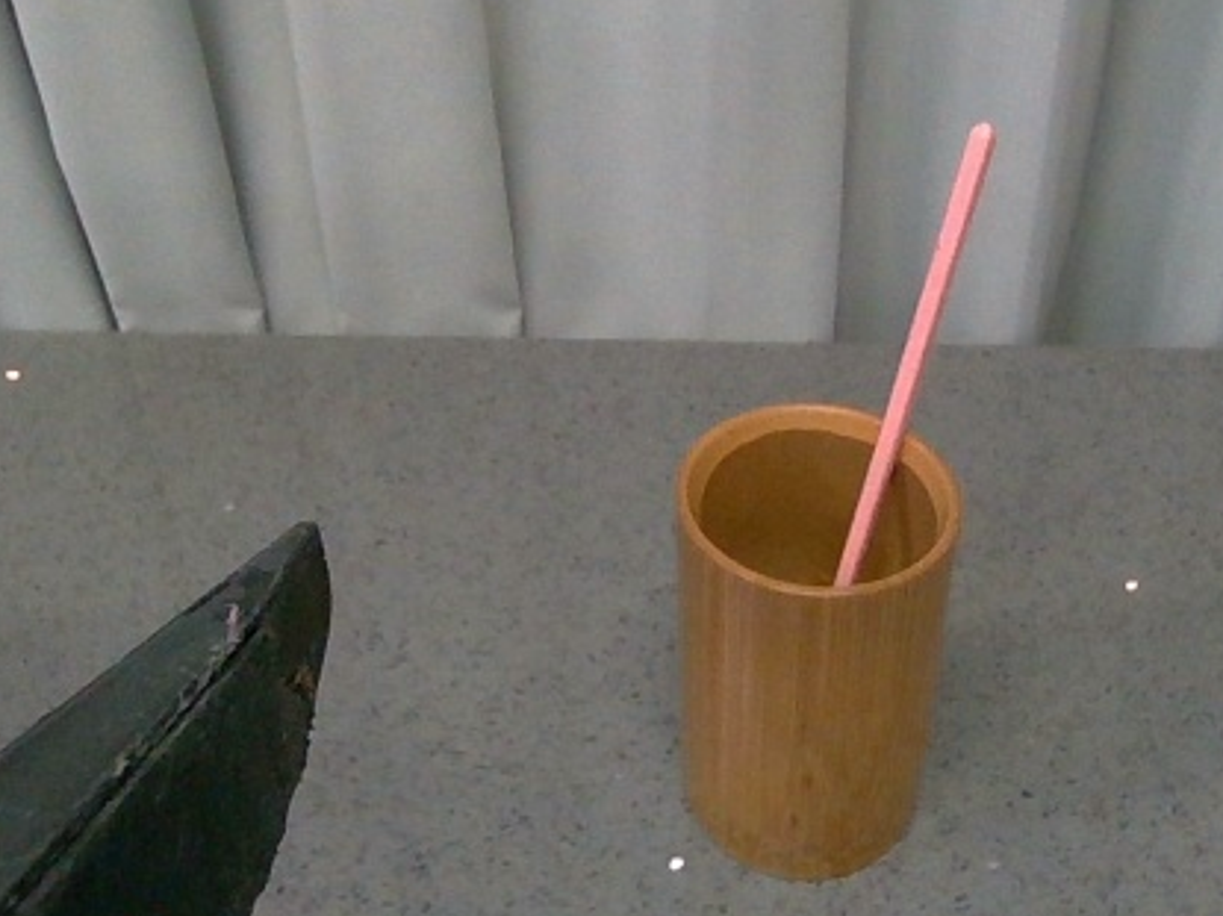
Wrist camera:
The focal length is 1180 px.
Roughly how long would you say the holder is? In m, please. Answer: around 0.149 m
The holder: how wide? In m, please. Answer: around 0.074 m
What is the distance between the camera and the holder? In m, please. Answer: around 0.321 m
